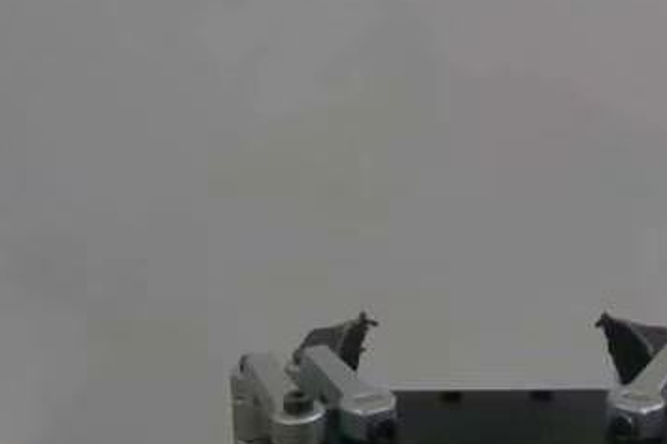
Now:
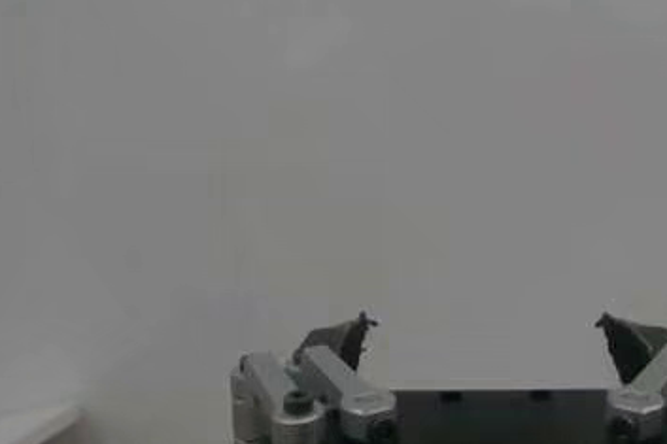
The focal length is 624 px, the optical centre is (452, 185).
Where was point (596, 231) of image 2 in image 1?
[545, 293]
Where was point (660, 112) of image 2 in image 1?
[607, 178]
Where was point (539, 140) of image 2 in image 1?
[490, 203]
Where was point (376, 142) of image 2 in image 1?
[329, 203]
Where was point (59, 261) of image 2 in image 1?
[3, 318]
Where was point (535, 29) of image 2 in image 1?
[486, 95]
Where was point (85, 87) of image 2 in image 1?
[38, 144]
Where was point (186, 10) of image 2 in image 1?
[142, 70]
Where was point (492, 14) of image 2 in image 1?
[444, 80]
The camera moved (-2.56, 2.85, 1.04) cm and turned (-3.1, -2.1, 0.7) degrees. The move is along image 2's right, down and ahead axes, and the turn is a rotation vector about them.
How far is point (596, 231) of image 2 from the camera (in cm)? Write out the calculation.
In image 1: (545, 293)
Lens distortion: small
Corrected for the turn = (545, 293) rotated by (3.1, 2.1, -0.7) degrees = (569, 258)
Parallax in x = 569 - 596 = -27 px
Pixels from centre = 569 - 452 = 117 px
Depth = (focal length * move right - pixels from centre * move ahead) / parallax = (624 * (-2.56) - 117 * 1.04) / (-27) = (-1597.44 - 121.68) / (-27) = -1719.12 / (-27) = 63.7 cm
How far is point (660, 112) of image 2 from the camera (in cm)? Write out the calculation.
In image 1: (607, 178)
Lens distortion: small
Corrected for the turn = (607, 178) rotated by (3.1, 2.1, -0.7) degrees = (632, 142)
Parallax in y = 142 - 112 = 30 px
Pixels from centre = 142 - 185 = -43 px
Depth = (focal length * move down - pixels from centre * move ahead) / parallax = (624 * 2.85 - (-43) * 1.04) / 30 = (1778.4 - (-44.72)) / 30 = 1823.12 / 30 = 60.8 cm
